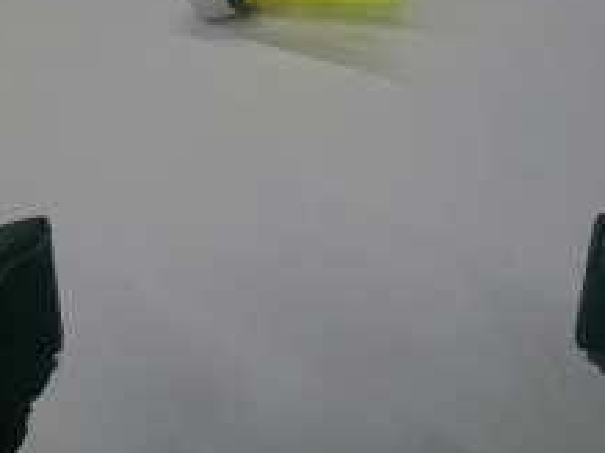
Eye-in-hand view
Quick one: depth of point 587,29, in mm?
Somewhere near 209 millimetres.
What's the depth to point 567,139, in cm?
Close to 17.7 centimetres.
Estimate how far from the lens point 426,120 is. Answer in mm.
Close to 189 millimetres.
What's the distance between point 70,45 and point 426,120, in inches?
~6.0 inches
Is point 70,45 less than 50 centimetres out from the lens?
Yep.
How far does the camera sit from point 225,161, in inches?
Around 7.4 inches.
